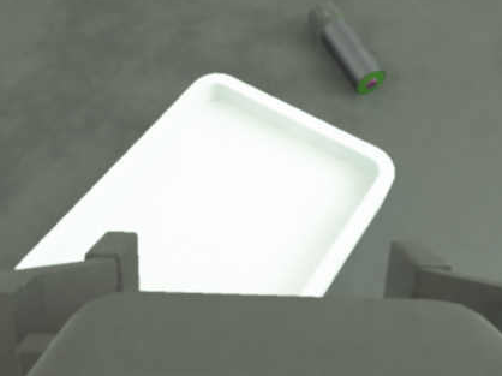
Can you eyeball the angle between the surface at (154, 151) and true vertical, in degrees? 2
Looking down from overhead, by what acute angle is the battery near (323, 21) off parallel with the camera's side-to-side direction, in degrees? 69
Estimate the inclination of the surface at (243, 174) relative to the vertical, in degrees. 90
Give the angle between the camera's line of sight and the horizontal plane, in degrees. 60
